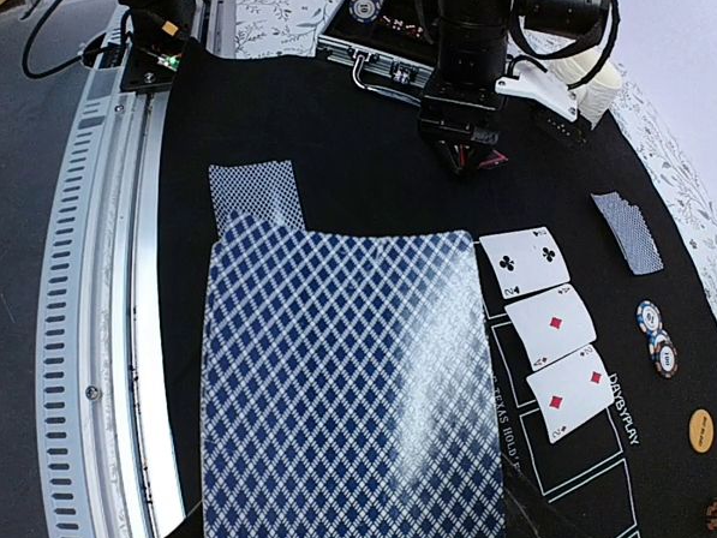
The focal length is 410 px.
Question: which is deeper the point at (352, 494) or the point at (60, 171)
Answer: The point at (60, 171).

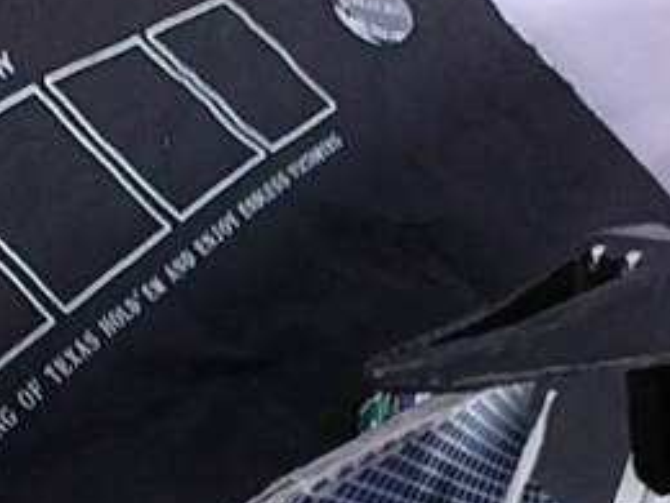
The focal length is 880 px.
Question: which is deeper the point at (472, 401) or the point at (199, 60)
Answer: The point at (199, 60).

